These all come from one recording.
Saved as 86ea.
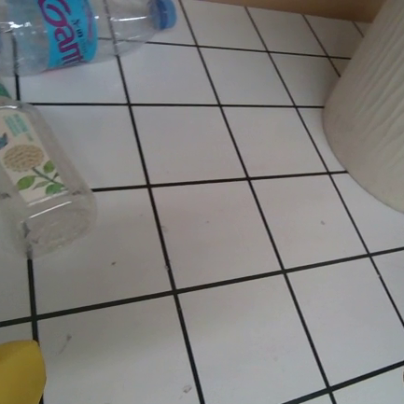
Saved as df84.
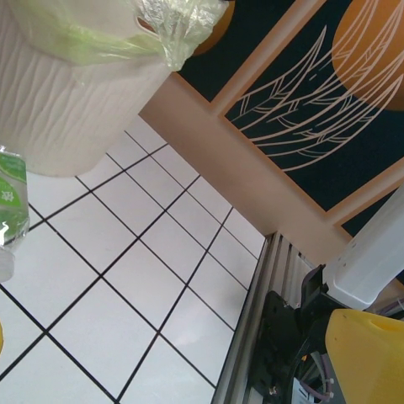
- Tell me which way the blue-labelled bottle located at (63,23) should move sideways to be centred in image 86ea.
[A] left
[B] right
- B
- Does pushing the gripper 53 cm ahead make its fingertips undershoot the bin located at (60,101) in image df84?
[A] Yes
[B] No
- B
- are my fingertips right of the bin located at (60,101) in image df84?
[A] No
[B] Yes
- B
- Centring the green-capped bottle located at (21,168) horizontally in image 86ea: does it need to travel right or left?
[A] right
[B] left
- A
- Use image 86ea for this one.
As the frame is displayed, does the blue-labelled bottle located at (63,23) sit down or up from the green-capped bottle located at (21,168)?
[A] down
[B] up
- B
